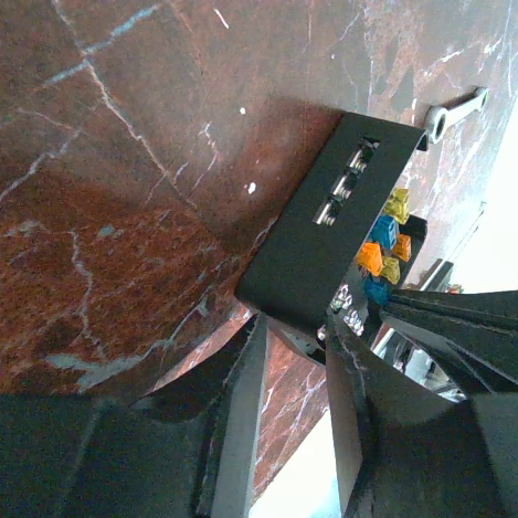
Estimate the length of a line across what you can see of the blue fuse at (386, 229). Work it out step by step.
True size ≈ 1.1 cm
Opposite edges: (380, 243), (392, 218)
Size in pixels = √((392 − 380)² + (243 − 218)²) = 28 px
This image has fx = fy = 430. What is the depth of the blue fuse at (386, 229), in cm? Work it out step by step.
Distance from the camera = focal length × true size / size in pixels = 430 × 1.1 / 28 = 16.9 cm
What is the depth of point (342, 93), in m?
0.160
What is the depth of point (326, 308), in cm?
13.2
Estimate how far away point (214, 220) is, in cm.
12.4
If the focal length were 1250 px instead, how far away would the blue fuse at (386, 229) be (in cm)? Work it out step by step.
Distance from the camera = focal length × true size / size in pixels = 1250 × 1.1 / 28 = 49.1 cm
